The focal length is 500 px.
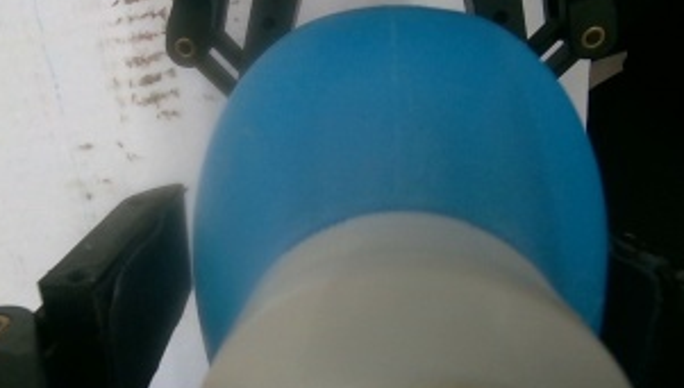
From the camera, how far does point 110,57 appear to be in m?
0.277

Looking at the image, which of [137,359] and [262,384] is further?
[137,359]

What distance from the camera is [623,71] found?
1.336 ft

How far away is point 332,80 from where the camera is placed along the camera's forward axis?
7.5 centimetres

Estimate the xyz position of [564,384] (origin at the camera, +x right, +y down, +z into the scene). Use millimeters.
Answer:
(21, 18, 47)

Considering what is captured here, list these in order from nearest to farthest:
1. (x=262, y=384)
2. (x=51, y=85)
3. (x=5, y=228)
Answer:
(x=262, y=384), (x=51, y=85), (x=5, y=228)

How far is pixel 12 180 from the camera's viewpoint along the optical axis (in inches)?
11.89

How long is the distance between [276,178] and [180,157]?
236 millimetres

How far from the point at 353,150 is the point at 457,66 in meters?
0.021

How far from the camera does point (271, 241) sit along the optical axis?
71 mm

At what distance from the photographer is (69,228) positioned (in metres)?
0.309

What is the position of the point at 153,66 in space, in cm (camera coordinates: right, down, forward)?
(-10.8, -7.3, 27.7)

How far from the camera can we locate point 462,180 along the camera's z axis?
2.77 inches

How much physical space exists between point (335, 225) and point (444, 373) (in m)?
0.027

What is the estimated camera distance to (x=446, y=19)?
0.080m

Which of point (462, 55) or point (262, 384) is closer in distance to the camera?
point (262, 384)

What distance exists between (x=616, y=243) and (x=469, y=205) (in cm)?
3.6

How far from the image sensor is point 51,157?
296 mm

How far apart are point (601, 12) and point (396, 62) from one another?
2.54 inches

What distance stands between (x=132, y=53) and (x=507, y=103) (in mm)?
256

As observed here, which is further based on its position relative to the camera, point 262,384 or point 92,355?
point 92,355

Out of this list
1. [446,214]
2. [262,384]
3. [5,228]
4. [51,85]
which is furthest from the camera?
[5,228]

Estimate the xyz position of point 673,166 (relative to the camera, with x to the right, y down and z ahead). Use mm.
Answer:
(242, -20, 376)
